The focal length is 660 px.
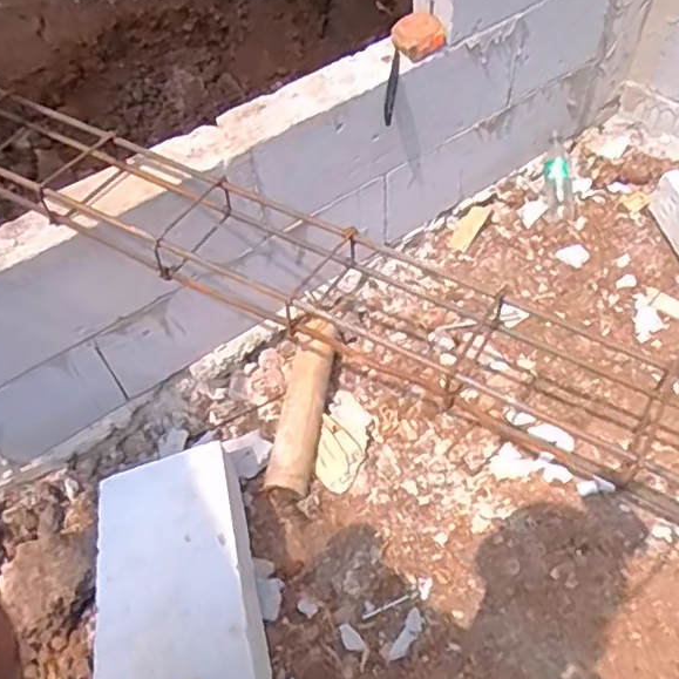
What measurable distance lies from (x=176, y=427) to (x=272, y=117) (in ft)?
1.95

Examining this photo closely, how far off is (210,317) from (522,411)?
1.923ft

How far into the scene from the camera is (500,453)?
1.13 metres

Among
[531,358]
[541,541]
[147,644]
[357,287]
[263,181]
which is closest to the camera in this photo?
[147,644]

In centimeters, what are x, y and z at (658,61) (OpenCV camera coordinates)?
(74.8, -65.1, 151.1)

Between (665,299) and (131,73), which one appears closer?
(665,299)

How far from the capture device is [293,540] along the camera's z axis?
105.6 cm

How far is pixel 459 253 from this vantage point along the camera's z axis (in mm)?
1451

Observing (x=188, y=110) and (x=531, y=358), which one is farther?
(x=188, y=110)

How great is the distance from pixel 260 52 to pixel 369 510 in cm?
108.2

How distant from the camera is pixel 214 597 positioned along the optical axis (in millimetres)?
866

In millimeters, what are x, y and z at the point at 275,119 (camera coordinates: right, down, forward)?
(-103, -353, 1044)

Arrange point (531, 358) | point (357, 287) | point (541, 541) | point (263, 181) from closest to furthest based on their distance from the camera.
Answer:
1. point (541, 541)
2. point (263, 181)
3. point (531, 358)
4. point (357, 287)

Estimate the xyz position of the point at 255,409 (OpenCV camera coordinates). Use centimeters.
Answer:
(-16.0, 13.4, 125.7)

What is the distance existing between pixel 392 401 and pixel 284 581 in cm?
38.2

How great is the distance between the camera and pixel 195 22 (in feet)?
4.86

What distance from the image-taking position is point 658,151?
1.56 m

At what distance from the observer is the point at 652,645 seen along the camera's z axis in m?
0.81

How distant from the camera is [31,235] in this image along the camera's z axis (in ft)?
2.99

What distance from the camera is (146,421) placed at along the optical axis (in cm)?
125.1

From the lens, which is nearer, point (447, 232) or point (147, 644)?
point (147, 644)

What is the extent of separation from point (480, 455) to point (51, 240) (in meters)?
0.76

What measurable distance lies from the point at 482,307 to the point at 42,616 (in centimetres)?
94.1
